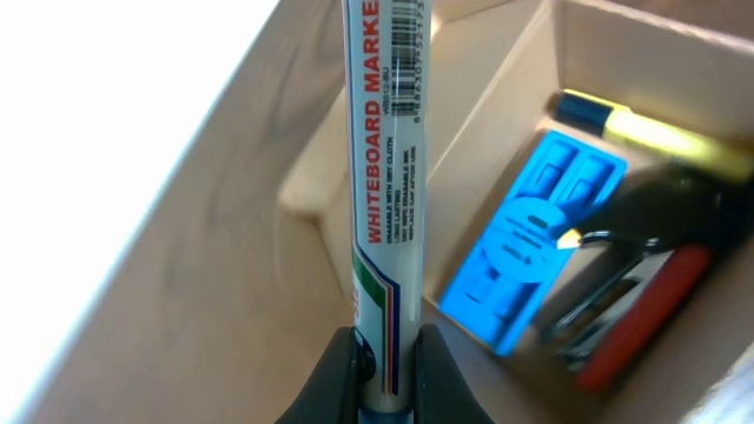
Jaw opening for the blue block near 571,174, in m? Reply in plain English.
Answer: About 0.050 m, judging by the image.
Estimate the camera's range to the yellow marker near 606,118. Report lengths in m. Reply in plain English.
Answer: The yellow marker near 606,118 sits about 0.237 m away.
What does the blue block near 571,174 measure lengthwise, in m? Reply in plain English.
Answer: Roughly 0.143 m.
